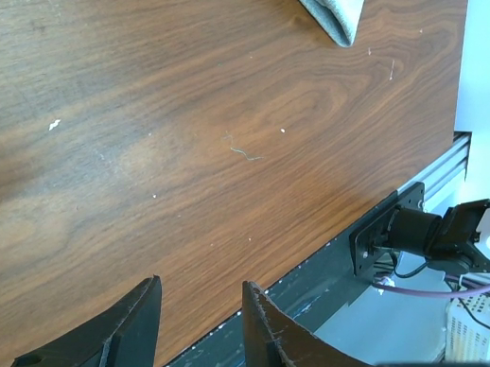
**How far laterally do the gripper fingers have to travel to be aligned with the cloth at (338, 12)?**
11.9 cm to the right

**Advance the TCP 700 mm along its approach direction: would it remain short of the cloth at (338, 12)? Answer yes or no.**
No

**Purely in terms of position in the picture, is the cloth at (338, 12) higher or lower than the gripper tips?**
Higher

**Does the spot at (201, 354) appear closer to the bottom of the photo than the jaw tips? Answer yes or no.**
Yes

